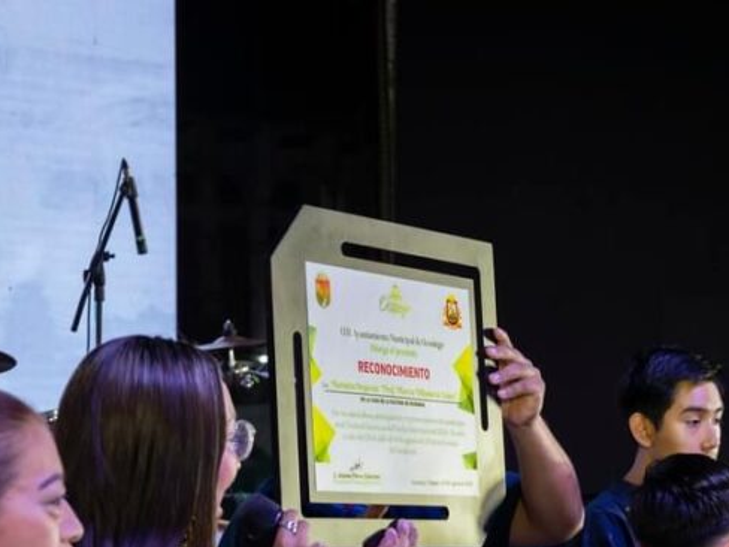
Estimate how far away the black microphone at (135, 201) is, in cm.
463.7
